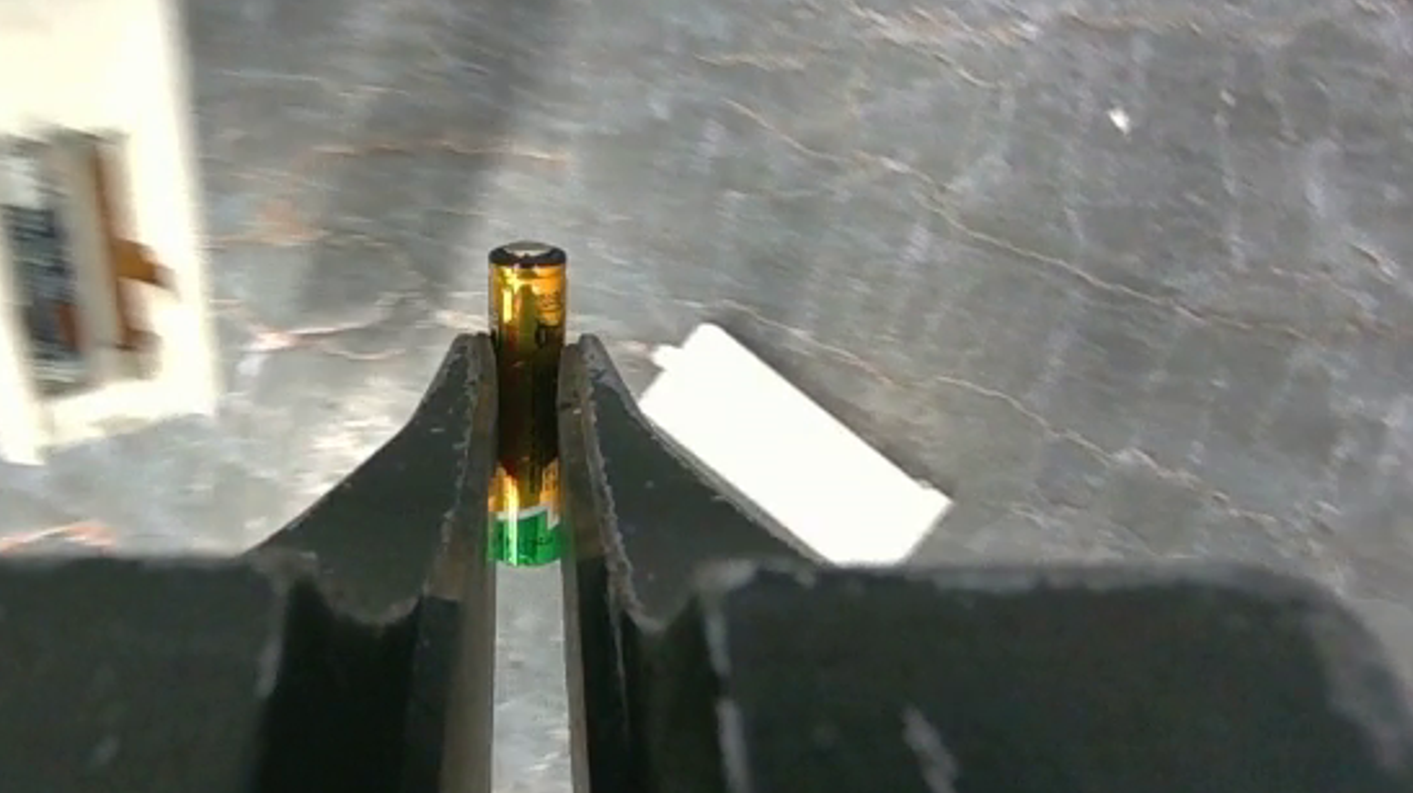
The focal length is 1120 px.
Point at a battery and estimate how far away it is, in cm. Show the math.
Position in the image: (523, 264)
Edges: (526, 244), (526, 564)
Size in the image = 564 - 244 = 320 px
Real size ≈ 4.0 cm
Depth = focal length · real size / size in the image = 1120 · 4.0 / 320 = 14.0 cm
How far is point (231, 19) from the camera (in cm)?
25.9
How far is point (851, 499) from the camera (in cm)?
22.9
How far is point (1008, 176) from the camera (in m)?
0.23
